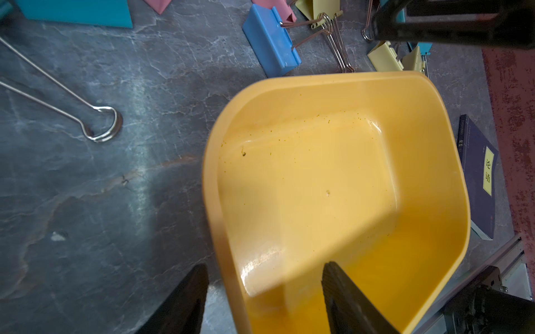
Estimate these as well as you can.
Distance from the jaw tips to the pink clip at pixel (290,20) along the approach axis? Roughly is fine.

6 in

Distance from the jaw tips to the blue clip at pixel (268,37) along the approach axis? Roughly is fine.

5 in

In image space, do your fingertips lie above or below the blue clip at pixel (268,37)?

Below

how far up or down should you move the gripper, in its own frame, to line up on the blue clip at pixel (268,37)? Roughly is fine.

Up: 4 in

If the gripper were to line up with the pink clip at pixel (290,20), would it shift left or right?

Right

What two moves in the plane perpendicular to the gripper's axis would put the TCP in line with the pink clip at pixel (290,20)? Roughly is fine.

Right: 1 in, up: 5 in

